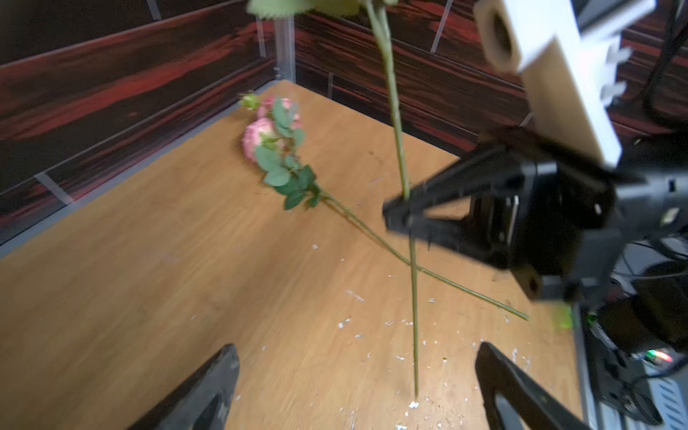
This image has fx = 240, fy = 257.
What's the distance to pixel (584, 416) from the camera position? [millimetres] 290
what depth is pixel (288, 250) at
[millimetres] 349
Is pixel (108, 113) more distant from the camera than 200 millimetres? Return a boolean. True
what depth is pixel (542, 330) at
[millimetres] 343
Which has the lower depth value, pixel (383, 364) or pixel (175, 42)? pixel (383, 364)
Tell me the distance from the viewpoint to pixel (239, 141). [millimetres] 462
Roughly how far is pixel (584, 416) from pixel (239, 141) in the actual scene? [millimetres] 639
